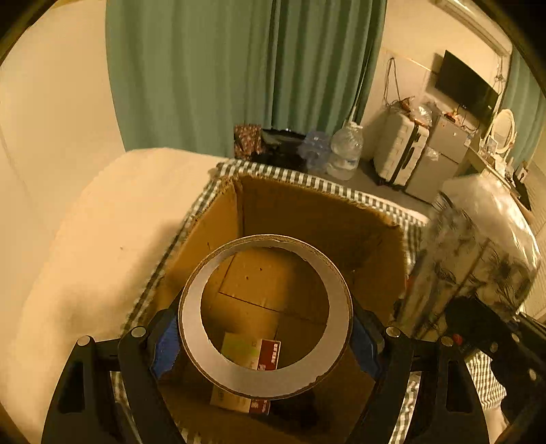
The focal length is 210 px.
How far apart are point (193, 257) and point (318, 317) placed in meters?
0.197

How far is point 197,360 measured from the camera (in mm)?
77

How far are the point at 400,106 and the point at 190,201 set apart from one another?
1.790 metres

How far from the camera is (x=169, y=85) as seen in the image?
1.939ft

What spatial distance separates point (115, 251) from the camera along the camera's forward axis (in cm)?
32.0

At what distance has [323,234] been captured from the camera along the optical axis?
0.275 meters

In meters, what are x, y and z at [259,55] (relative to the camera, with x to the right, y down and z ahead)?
(-0.043, -1.407, 1.220)

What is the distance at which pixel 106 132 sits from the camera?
15.60 inches

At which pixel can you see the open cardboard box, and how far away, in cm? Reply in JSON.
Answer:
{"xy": [307, 208], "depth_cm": 25.3}

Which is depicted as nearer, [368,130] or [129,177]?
[129,177]

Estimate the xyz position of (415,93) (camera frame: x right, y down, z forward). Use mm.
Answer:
(1272, -1181, 1122)

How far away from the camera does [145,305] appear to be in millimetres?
273

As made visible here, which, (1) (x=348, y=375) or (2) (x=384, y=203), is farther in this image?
(2) (x=384, y=203)

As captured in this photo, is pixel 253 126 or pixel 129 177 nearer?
pixel 129 177

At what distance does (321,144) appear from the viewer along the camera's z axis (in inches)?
56.66

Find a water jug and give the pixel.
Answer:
(345, 154)

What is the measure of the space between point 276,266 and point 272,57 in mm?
1840

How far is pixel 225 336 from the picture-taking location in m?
0.232

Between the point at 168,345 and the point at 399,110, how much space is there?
187.2 centimetres

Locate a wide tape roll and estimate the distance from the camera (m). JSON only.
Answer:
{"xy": [336, 301], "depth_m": 0.098}
